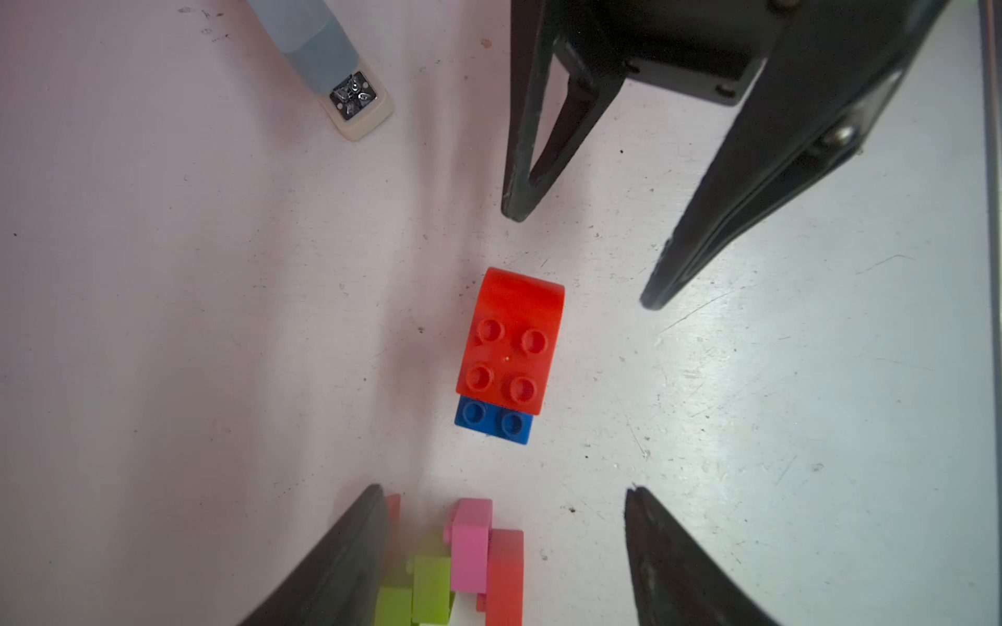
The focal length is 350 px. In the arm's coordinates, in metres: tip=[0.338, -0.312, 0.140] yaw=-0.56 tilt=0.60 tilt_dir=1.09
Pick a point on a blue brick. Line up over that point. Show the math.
Blue brick: pixel (485, 418)
Going straight down, the gripper lands at: (512, 421)
Offset right in the image ~ -0.009 m
Offset up in the image ~ 0.016 m
Image right, in the arm's axes = (cos(yaw), sin(yaw)) = (cos(-0.56), sin(-0.56)) = (0.847, -0.531)
Image up, in the arm's axes = (-sin(yaw), cos(yaw)) = (0.531, 0.847)
Move = offset right * image right + offset up * image up = -0.009 * (0.847, -0.531) + 0.016 * (0.531, 0.847) = (0.001, 0.018) m
Target = tip + move = (0.338, -0.312) + (0.001, 0.018) = (0.339, -0.294) m
Distance to move = sqrt(0.001**2 + 0.018**2) = 0.018 m
Lined up already (within 0.02 m)? 0.018 < 0.02, so yes
